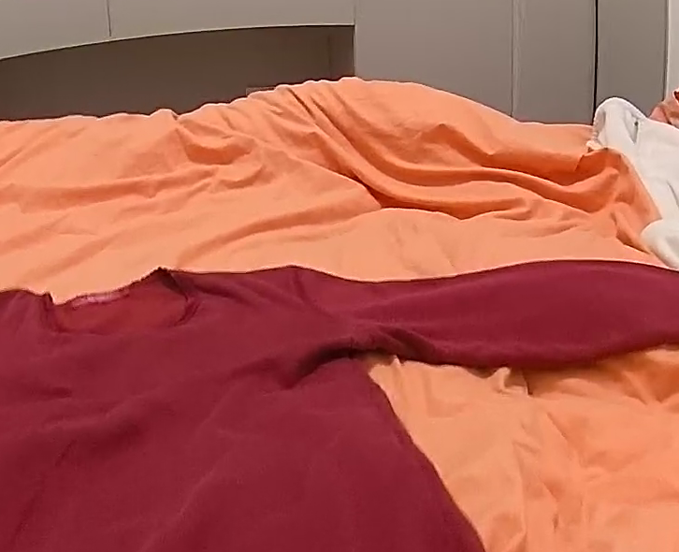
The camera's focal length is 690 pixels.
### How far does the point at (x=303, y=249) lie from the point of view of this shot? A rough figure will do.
32in

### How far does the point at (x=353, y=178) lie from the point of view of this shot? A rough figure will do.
41in

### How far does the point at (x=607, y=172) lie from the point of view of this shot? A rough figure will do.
38in

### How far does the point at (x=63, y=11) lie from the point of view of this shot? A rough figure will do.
71in

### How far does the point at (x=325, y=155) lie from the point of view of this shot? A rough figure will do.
42in

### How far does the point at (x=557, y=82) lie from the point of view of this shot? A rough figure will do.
81in

